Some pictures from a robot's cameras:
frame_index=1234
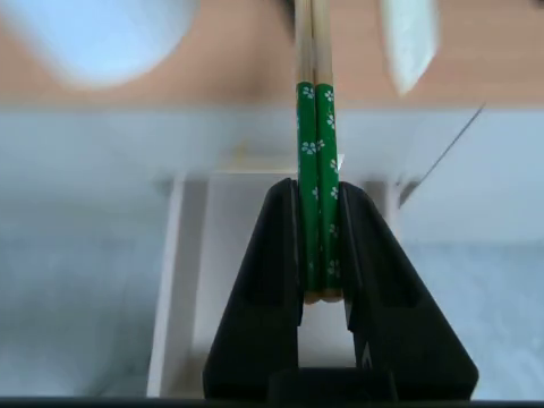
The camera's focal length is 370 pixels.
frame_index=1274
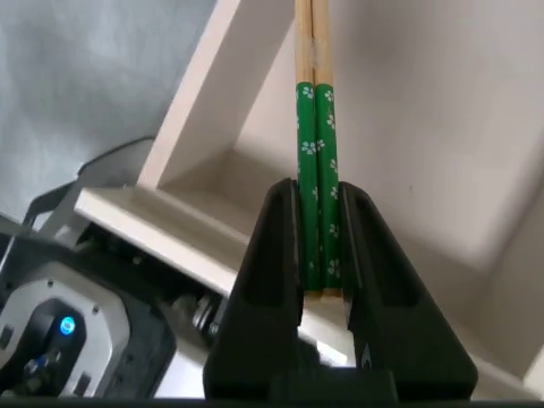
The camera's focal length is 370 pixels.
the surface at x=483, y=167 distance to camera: 38.7cm
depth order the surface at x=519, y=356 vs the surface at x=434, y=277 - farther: The surface at x=434, y=277
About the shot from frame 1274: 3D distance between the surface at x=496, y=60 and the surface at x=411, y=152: 12.6cm
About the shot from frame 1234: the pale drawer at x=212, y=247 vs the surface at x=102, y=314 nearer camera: The pale drawer at x=212, y=247
